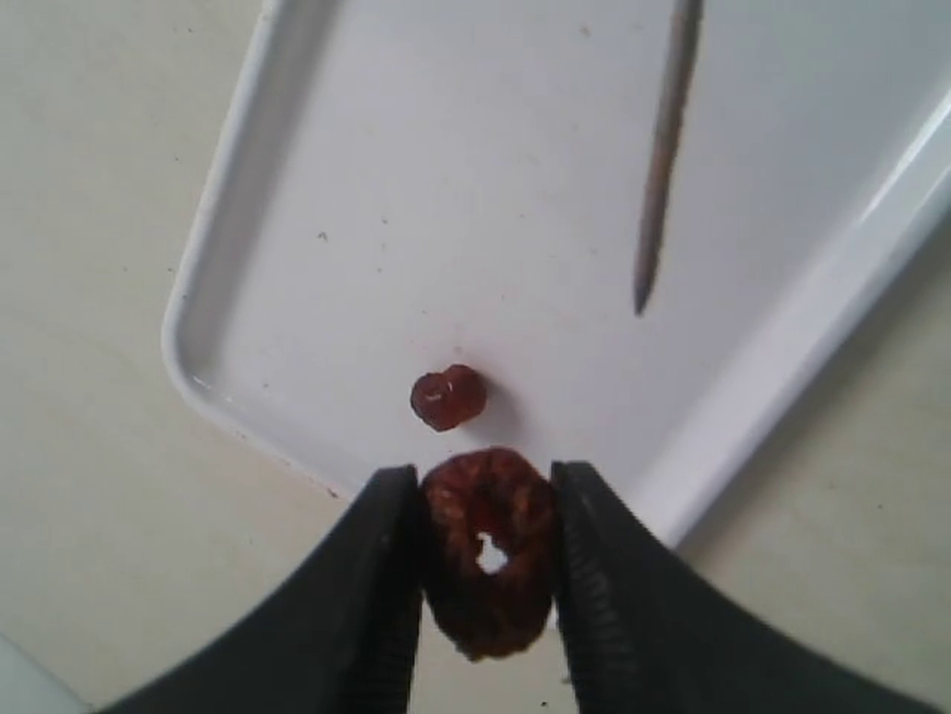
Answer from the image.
<question>Which is nearer in depth, the white tray or the wrinkled reddish-brown date near (486,491)? Reply in plain English.</question>
<answer>That's the wrinkled reddish-brown date.</answer>
<question>Can you estimate how long the wrinkled reddish-brown date near (486,491) is? Reply in plain English.</question>
<answer>Maybe 2.9 centimetres.</answer>
<question>Can you estimate how wide the wrinkled reddish-brown date near (486,491) actually is? Reply in plain English.</question>
<answer>Looks like 1.9 centimetres.</answer>
